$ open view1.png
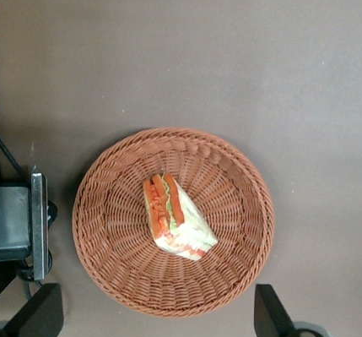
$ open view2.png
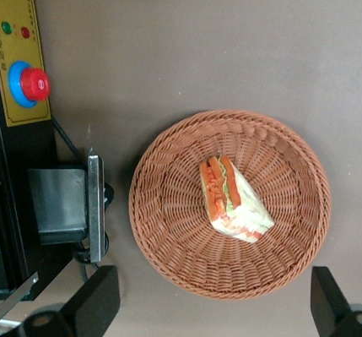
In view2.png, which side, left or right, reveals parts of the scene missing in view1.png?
left

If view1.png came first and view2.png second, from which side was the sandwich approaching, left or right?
left

